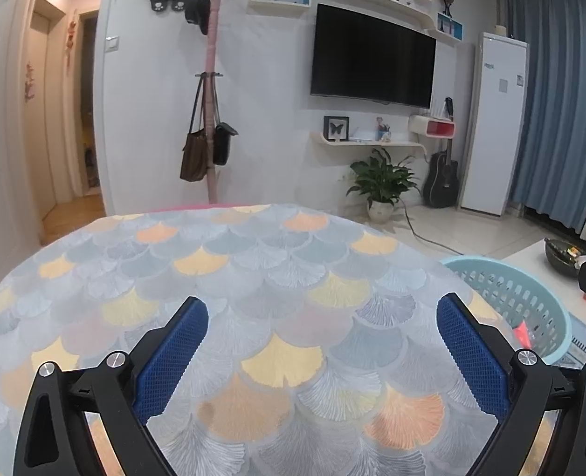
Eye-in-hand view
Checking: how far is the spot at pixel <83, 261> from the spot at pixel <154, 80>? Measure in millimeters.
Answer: 1490
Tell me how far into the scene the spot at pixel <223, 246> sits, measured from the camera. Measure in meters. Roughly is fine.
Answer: 0.32
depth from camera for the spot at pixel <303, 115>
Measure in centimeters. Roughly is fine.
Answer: 173
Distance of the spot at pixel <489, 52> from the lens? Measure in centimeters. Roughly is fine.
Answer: 164
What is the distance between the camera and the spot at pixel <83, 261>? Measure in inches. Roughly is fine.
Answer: 11
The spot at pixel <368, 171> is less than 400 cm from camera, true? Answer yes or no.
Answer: yes
